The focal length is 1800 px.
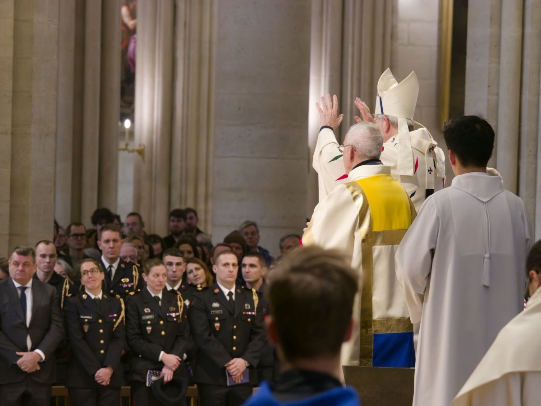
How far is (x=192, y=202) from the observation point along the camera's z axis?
1297 inches

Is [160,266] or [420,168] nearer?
[420,168]

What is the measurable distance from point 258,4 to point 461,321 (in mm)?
13236

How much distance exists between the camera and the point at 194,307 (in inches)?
590

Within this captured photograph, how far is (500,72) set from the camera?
16.8 m

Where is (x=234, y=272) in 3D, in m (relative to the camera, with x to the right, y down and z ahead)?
(-0.30, 0.58, 15.04)

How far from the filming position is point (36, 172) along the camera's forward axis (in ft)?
55.1

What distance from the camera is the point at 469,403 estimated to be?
654cm

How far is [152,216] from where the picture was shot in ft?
108

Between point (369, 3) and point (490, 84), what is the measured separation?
40.4 feet

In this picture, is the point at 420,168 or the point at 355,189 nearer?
the point at 355,189

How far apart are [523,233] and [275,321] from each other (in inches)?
191

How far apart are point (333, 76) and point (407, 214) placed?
1978 centimetres

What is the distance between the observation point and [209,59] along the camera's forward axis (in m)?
34.2

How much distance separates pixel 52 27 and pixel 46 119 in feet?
2.84

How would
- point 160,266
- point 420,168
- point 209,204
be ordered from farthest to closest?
1. point 209,204
2. point 160,266
3. point 420,168

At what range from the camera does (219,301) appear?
15008mm

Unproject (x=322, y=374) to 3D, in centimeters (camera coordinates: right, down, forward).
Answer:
(12, 38, 403)

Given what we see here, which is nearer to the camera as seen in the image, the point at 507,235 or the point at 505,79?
the point at 507,235

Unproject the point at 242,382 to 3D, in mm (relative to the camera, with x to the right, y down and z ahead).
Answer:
(-230, 1464, 14703)

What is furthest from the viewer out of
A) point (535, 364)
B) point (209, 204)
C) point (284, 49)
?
point (209, 204)

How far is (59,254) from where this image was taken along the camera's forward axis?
1887 cm

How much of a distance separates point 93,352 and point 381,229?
498 cm
